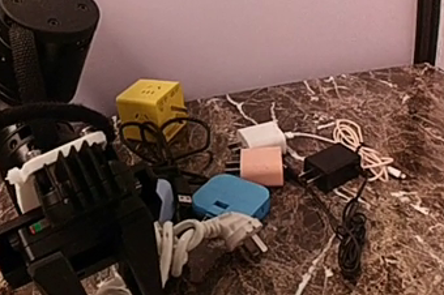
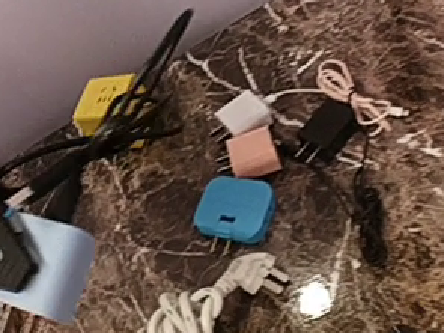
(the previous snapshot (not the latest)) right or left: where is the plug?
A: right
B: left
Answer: A
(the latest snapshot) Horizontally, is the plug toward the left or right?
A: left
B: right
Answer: B
